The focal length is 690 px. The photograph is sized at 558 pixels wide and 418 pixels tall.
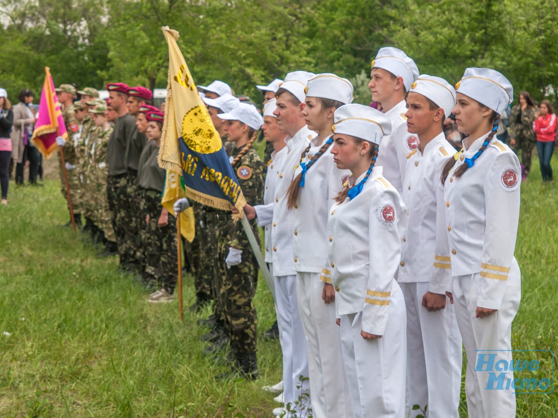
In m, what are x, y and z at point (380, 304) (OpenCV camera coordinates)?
(0.51, 0.48, 3.46)

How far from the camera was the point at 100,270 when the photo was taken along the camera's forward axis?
8.79 m

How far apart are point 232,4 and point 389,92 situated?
17.0 metres

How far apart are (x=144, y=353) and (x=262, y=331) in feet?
4.16

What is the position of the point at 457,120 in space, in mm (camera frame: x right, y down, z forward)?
(981, -487, 3798)

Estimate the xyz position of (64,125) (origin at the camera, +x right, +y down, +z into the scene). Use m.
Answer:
(-3.67, -1.43, 11.96)

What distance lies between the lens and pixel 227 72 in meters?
21.3

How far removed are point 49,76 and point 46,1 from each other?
38304 millimetres

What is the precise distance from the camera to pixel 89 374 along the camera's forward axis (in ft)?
17.2

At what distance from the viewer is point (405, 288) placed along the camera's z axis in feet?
13.7

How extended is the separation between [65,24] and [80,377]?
4676 centimetres

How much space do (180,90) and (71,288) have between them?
325cm

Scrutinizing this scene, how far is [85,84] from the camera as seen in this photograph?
47297 mm

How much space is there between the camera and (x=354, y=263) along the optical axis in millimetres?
3627

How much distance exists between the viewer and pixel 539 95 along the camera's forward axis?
2110 cm

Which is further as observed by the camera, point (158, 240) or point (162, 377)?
point (158, 240)

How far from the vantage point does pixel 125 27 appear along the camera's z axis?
17.8 metres

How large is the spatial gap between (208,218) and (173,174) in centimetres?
126

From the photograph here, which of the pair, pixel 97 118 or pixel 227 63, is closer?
pixel 97 118

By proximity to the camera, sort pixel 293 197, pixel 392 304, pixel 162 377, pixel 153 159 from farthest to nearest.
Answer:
1. pixel 153 159
2. pixel 162 377
3. pixel 293 197
4. pixel 392 304

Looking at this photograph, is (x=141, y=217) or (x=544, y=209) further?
(x=544, y=209)

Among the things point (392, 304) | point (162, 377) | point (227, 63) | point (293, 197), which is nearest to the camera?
point (392, 304)

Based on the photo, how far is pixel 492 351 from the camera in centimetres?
351
